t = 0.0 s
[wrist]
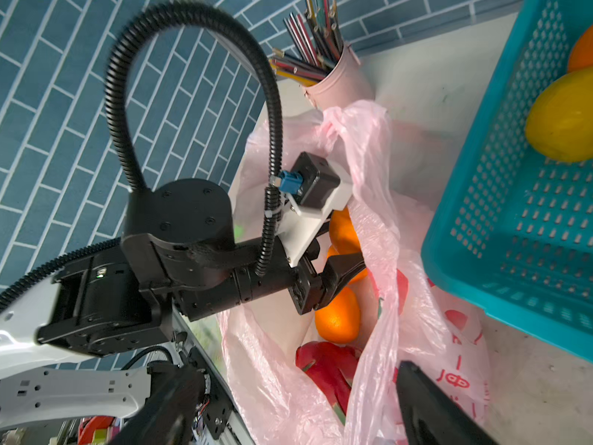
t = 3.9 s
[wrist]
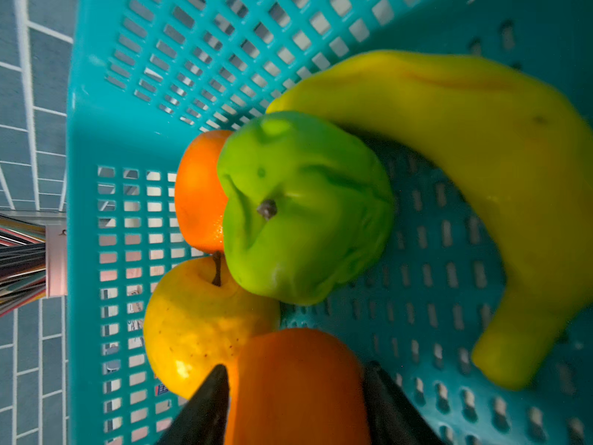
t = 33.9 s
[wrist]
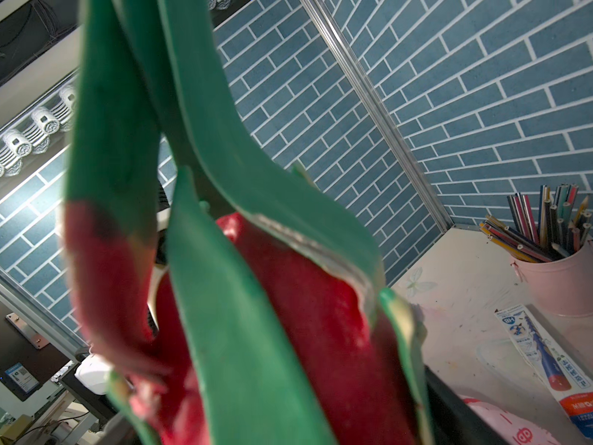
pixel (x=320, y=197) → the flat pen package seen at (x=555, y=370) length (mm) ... 505
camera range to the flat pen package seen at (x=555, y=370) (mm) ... 357
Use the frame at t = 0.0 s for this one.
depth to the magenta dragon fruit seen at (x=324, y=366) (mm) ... 294
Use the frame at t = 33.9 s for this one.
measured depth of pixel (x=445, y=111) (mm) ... 600
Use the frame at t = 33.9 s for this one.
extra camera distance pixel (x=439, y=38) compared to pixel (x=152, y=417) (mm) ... 455
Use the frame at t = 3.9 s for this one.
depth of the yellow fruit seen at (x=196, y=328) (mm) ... 110
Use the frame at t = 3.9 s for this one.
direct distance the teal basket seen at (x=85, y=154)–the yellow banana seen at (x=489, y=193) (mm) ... 213
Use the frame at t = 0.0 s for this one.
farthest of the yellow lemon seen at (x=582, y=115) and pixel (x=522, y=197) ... pixel (x=522, y=197)
